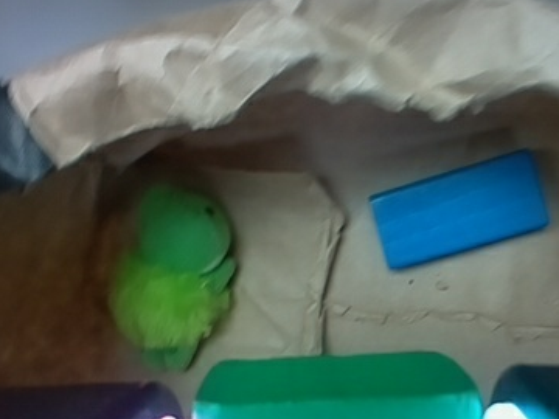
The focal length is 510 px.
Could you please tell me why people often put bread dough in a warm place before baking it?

Warmth helps the yeast work faster, so the dough rises well.

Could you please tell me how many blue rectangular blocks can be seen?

There is one blue rectangular block.

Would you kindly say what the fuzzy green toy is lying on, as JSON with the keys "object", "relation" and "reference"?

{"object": "fuzzy green toy", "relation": "on", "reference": "brown paper"}

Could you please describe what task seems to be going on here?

Small objects seem to be being put into or taken out of what looks like a paper bag.

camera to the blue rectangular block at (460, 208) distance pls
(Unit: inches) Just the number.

7.4

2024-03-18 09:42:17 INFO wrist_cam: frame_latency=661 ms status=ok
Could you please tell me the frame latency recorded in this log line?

661 ms

